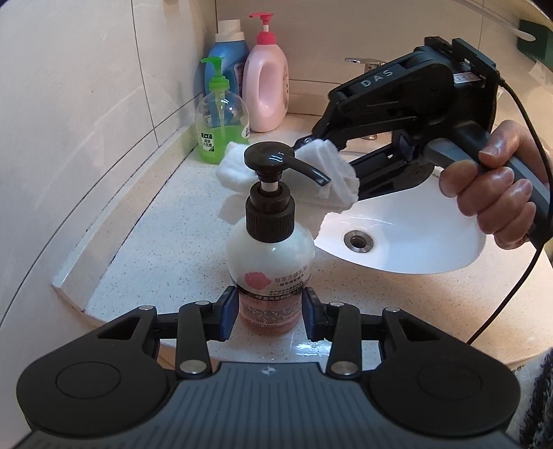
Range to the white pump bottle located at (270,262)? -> around 124 mm
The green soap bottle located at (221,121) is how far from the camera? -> around 350 mm
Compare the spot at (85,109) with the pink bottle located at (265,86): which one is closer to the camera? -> the spot at (85,109)
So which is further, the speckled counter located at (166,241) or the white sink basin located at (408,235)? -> the white sink basin
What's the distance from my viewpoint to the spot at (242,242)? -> around 127 mm
